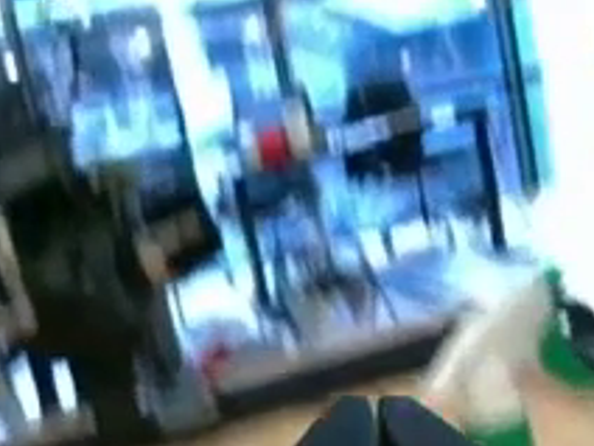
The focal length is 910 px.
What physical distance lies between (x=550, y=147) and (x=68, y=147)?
4.66 m

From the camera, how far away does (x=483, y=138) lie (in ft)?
15.94

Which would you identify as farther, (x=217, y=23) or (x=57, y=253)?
(x=217, y=23)

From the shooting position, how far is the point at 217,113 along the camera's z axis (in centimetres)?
441.7

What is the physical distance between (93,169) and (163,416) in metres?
0.26

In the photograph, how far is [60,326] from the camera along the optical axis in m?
0.57

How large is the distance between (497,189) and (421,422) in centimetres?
491.2

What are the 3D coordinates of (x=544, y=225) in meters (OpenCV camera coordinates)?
(1.368, 0.019, 5.023)

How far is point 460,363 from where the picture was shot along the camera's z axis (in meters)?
0.38

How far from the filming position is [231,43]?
14.458 feet

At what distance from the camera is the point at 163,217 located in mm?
607

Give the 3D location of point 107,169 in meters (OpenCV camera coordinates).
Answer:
(-0.124, -0.034, 0.605)

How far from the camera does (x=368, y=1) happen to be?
4.63 metres

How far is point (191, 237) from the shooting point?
2.030 ft

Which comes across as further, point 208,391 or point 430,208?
point 430,208

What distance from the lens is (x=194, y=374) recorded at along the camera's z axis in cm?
80.7

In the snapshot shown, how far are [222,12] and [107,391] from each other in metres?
3.81

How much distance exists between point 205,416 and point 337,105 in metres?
3.95

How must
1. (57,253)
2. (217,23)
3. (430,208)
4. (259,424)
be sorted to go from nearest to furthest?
(57,253), (259,424), (217,23), (430,208)

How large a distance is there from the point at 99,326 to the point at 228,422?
0.23 m

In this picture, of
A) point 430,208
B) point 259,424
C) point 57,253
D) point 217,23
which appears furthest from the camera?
point 430,208

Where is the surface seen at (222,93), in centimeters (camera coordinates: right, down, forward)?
(-35.4, -61.1, 441.8)

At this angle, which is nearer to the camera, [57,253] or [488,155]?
[57,253]
